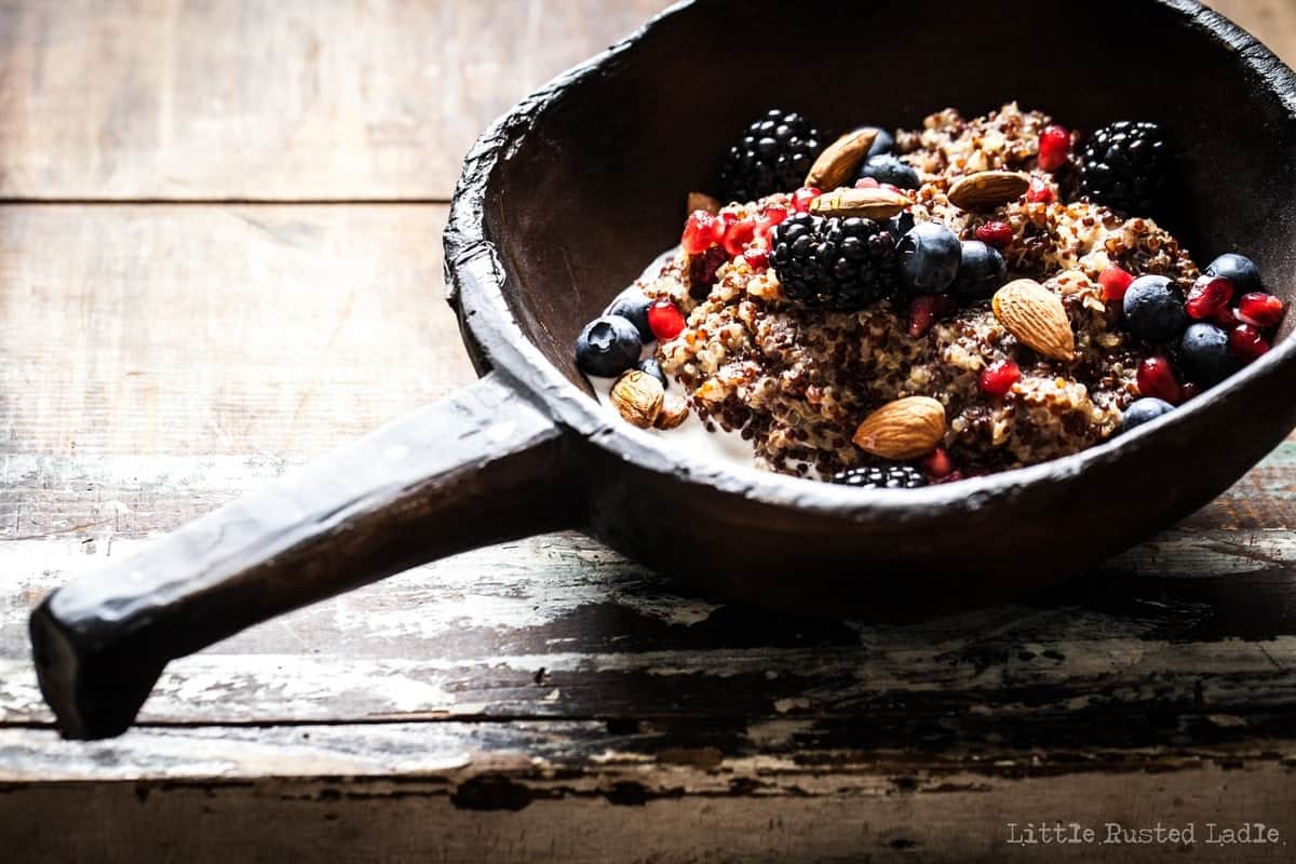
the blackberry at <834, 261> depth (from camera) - 459 millimeters
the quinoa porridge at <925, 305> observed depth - 470 millimeters
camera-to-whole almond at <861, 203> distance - 462 millimeters
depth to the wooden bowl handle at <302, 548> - 422 millimeters
